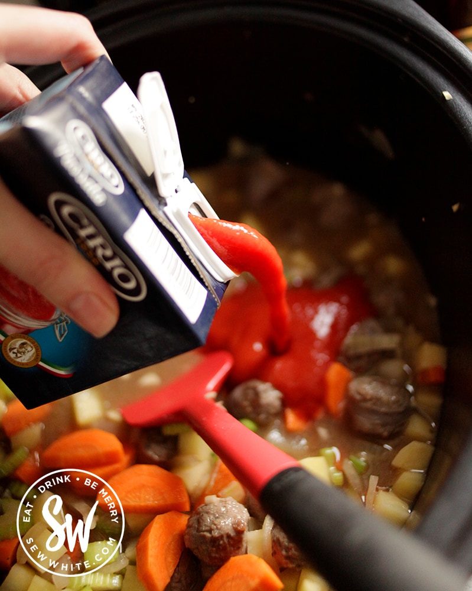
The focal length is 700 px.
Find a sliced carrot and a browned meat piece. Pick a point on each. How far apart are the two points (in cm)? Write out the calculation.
Sliced carrot: at (147, 490), depth ~ 28.8 cm
Browned meat piece: at (217, 531), depth ~ 26.5 cm
Difference across the image ~ 3.0 cm
Depth difference = 28.8 - 26.5 = 2.3 cm
Total distance = sqrt(difference across the image**2 + depth difference**2) = sqrt(3.0**2 + 2.3**2) = 3.8 cm
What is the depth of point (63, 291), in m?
0.216
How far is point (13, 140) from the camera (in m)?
0.195
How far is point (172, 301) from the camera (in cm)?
21.5
